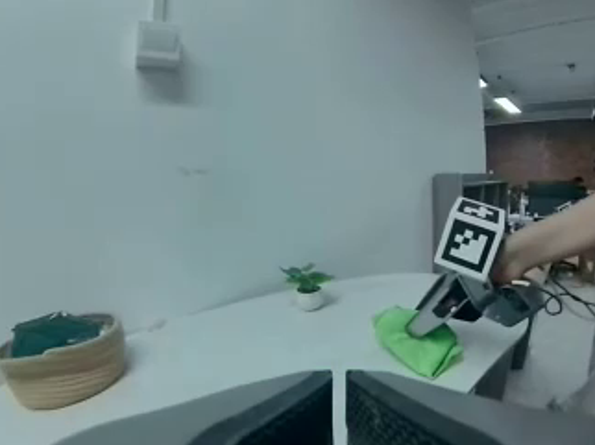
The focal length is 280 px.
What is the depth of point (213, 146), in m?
0.583
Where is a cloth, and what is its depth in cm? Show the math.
Pixel: (414, 340)
Endpoints: (376, 313), (453, 365)
Apparent size = sqrt((453 - 376)^2 + (365 - 313)^2) = 93 px
Actual size ≈ 13.9 cm
Distance = focal length * actual size / apparent size = 280 * 13.9 / 93 = 41.8 cm
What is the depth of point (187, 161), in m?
0.548
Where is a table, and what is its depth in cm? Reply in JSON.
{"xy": [220, 338], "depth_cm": 48.4}
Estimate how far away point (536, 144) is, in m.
4.422
